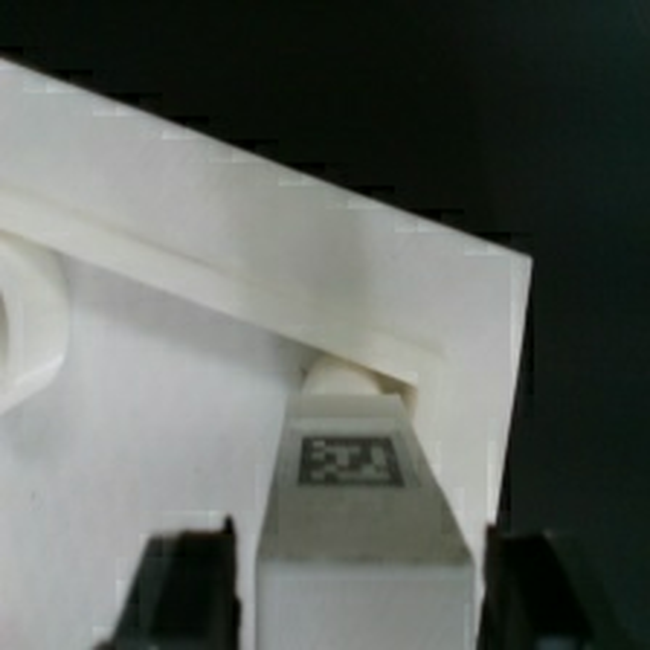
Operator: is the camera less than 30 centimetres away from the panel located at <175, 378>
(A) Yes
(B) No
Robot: A
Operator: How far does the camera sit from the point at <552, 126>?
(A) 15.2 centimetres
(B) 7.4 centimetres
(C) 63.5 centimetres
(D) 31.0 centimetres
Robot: A
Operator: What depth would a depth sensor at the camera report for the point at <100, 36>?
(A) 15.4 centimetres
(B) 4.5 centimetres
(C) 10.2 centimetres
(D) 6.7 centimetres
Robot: A
